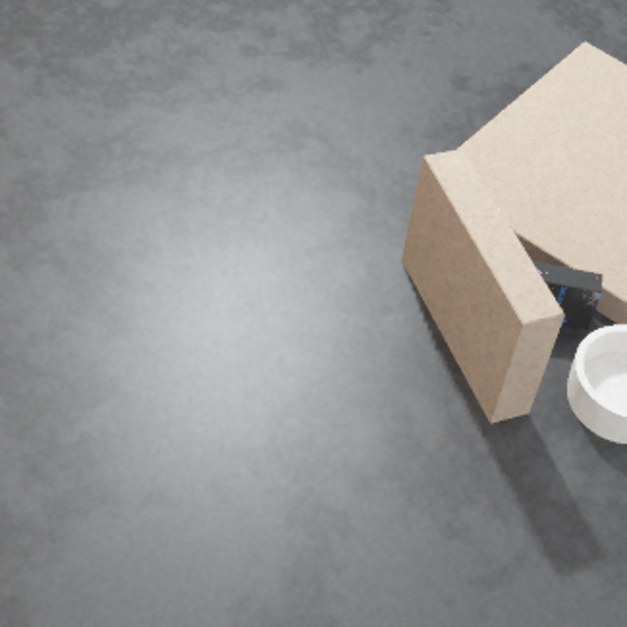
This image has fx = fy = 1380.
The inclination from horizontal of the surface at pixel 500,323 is 90°.
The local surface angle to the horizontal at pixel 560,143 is 0°.
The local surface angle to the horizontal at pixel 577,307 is 90°.
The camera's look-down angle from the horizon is 49°.
